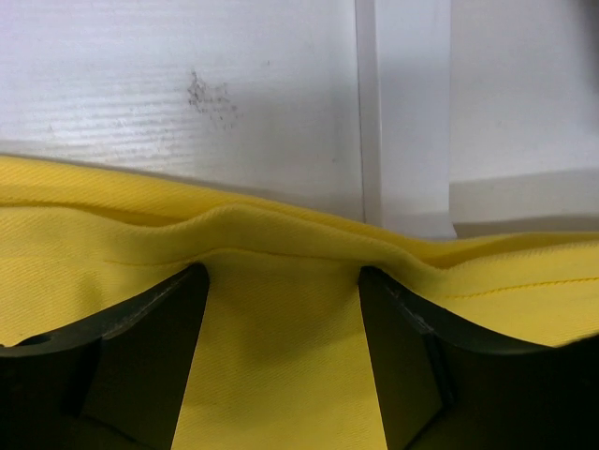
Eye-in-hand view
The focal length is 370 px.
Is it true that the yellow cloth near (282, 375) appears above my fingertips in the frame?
no
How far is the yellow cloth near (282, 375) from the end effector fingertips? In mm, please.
43 mm
